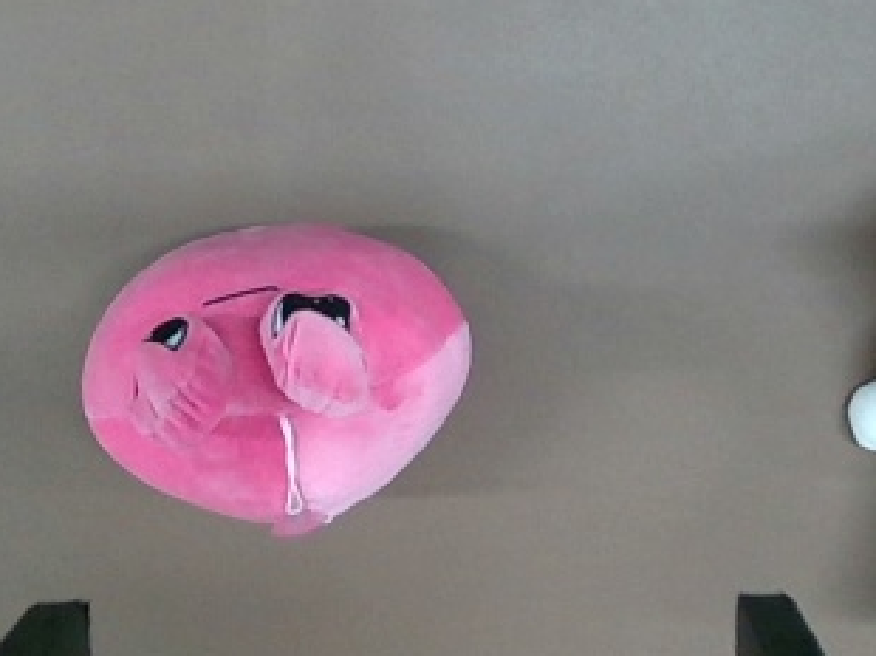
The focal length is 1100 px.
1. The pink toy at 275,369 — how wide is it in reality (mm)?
166 millimetres
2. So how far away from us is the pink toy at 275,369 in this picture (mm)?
445 millimetres
